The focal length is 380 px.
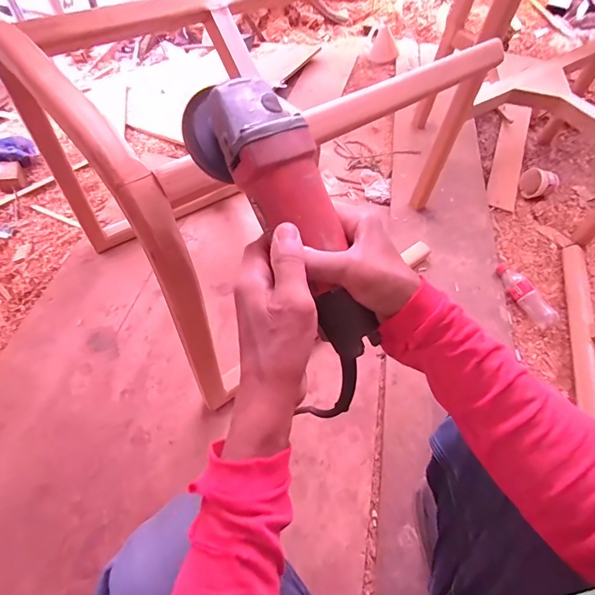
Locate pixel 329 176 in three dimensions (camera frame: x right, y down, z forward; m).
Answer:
(0.114, -0.427, 1.334)

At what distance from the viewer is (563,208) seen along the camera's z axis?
126.6cm

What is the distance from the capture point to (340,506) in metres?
0.709

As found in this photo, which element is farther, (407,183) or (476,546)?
(407,183)

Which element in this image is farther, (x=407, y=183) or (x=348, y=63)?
(x=348, y=63)

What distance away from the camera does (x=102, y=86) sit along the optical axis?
1619 millimetres

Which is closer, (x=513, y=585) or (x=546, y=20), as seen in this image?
(x=513, y=585)

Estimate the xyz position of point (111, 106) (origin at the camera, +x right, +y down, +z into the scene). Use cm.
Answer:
(-72.7, -74.6, 148.5)

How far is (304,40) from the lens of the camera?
1866 millimetres

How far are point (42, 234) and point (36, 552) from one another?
0.801m

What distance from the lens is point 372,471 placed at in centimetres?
74.7

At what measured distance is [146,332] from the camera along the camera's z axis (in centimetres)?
89.9

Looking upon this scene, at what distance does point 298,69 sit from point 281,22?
1.829 ft

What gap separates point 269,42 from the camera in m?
1.882

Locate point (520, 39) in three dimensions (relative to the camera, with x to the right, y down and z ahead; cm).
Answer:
(118.4, -136.7, 201.1)

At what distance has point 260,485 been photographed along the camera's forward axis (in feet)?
0.808

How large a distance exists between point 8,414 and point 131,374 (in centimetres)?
23.9

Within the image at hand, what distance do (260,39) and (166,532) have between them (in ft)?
6.954

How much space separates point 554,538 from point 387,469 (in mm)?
462

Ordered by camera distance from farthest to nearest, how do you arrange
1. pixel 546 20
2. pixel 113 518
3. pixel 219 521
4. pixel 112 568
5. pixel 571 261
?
pixel 546 20, pixel 571 261, pixel 113 518, pixel 112 568, pixel 219 521

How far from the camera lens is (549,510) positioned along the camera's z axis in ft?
0.987

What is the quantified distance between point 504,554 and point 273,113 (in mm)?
451

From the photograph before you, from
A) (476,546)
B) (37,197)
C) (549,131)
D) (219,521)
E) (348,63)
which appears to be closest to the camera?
(219,521)
